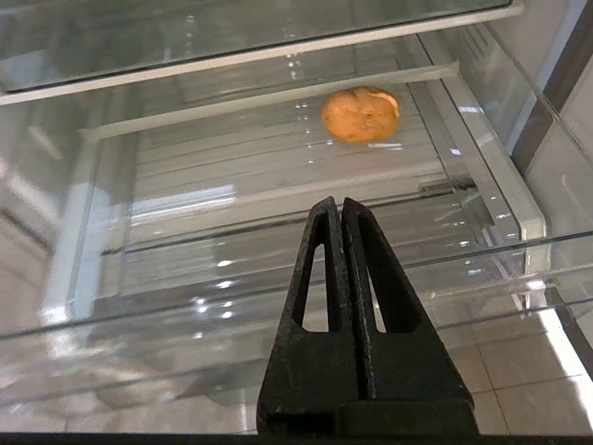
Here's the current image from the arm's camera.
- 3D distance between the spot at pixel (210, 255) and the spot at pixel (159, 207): 9.5 cm.
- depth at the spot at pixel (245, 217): 47.1 cm.
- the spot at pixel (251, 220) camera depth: 46.9 cm.
